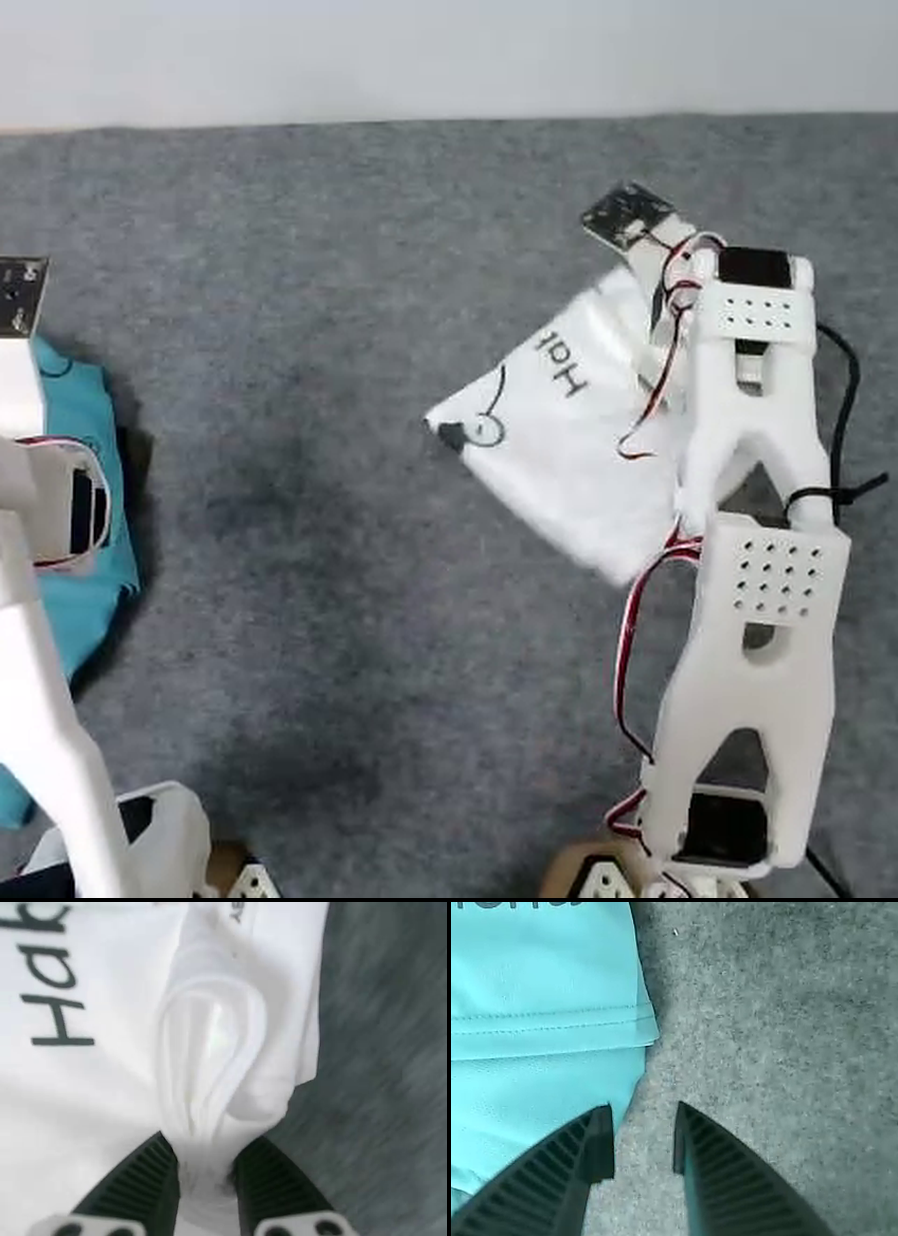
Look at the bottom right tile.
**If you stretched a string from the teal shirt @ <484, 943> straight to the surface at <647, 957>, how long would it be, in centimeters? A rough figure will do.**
9cm

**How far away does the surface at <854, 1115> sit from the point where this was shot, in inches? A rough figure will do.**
10in

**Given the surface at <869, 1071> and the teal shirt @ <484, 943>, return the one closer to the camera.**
The teal shirt @ <484, 943>

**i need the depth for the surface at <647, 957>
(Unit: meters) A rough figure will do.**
0.24m

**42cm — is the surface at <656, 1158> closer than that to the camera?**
Yep

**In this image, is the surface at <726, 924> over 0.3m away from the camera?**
Nope

